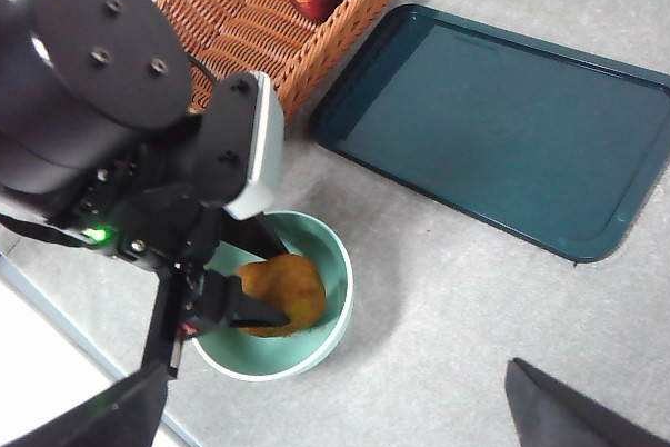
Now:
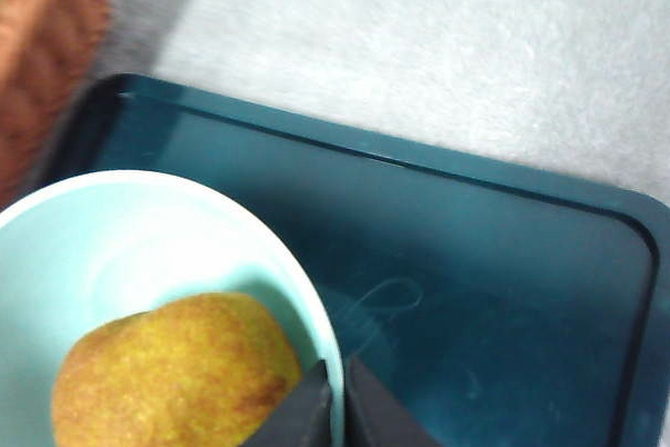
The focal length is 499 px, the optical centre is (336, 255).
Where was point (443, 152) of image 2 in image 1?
[574, 51]
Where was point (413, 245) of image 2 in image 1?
[548, 91]
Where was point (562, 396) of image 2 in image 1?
[611, 160]
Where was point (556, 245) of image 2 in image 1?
[624, 98]
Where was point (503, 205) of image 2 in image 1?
[601, 78]
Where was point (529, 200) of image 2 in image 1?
[615, 78]
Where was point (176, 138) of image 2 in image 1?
[431, 35]
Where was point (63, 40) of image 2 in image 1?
out of view
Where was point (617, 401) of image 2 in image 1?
[639, 165]
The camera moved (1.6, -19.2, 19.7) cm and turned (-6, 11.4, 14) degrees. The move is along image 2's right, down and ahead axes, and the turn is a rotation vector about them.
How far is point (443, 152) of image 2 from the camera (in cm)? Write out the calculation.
In image 1: (574, 51)
Lens distortion: small
Corrected for the turn = (574, 51) rotated by (6, -11.4, -14) degrees = (411, -38)
Disparity in y = -38 - 152 = -190 px
Pixels from centre = -38 - 255 = -293 px
Depth = (focal length * move down - pixels from centre * move ahead) / disparity = (499 * (-19.2) - (-293) * 19.7) / (-190) = (-9580.8 - (-5772.1)) / (-190) = -3808.7 / (-190) = 20.0 cm
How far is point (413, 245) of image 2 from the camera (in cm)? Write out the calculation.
In image 1: (548, 91)
Lens distortion: small
Corrected for the turn = (548, 91) rotated by (6, -11.4, -14) degrees = (395, 7)
Disparity in y = 7 - 245 = -238 px
Pixels from centre = 7 - 255 = -248 px
Depth = (focal length * move down - pixels from centre * move ahead) / disparity = (499 * (-19.2) - (-248) * 19.7) / (-238) = (-9580.8 - (-4885.6)) / (-238) = -4695.2 / (-238) = 19.7 cm
